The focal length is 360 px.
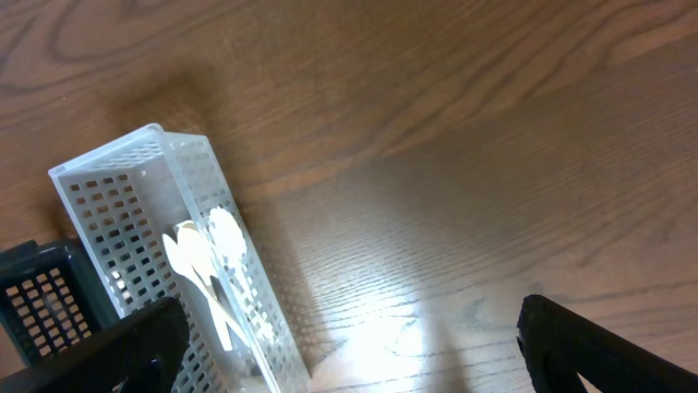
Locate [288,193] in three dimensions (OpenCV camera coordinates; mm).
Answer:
(-62, -1, 386)

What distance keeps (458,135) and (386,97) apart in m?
0.081

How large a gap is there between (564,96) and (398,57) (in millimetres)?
160

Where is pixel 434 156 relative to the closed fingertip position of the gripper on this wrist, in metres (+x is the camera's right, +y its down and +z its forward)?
(0.090, -0.073, 0.262)

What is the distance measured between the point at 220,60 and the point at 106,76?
137 millimetres

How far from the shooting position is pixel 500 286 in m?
0.371

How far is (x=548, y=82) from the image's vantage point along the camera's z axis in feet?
1.080

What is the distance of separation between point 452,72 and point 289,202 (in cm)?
21.2

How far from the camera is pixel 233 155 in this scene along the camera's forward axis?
0.386 metres

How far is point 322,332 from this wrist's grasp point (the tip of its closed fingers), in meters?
0.341

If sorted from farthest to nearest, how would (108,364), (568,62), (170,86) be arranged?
1. (170,86)
2. (568,62)
3. (108,364)

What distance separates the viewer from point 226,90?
37.4cm

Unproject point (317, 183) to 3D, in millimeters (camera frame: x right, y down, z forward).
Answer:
(-30, -12, 379)

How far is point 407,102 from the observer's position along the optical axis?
350 mm

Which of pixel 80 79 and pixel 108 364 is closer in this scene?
pixel 108 364

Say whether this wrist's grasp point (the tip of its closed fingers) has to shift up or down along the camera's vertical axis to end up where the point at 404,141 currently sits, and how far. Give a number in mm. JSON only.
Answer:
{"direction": "up", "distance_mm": 89}

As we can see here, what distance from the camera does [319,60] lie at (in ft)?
1.164

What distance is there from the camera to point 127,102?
0.392 metres

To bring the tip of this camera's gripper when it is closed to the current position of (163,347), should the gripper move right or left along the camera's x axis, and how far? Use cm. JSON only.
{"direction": "left", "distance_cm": 4.4}

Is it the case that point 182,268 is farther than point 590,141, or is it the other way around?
point 182,268

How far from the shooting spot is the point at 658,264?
0.345 m

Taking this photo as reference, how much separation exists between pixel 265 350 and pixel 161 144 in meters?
0.215

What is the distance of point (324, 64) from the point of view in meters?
0.355

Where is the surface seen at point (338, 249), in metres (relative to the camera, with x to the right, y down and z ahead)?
(-0.008, 0.060, 0.389)

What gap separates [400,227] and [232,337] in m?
0.240

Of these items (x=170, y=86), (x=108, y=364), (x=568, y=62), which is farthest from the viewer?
(x=170, y=86)

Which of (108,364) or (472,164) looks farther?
(472,164)
